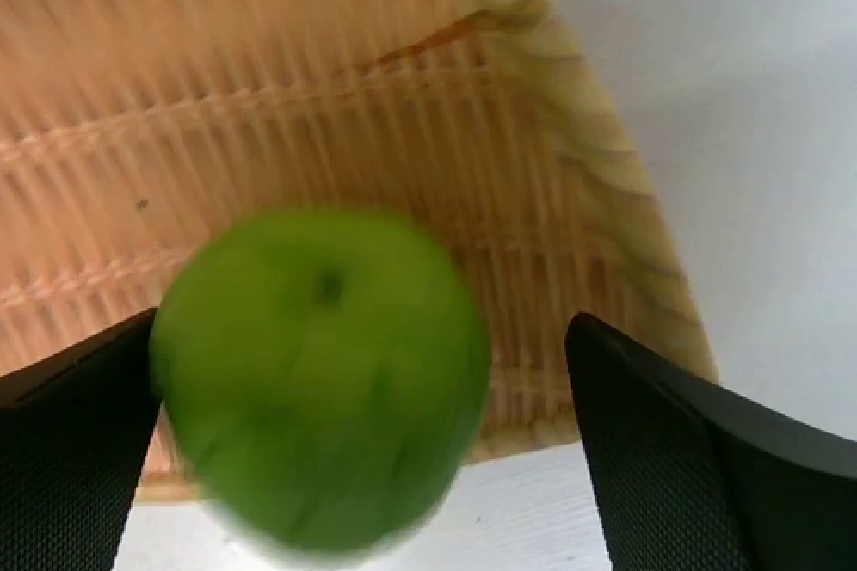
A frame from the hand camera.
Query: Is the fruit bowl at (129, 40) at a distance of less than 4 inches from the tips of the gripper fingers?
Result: Yes.
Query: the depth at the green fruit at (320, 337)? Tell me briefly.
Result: Around 4.6 inches.
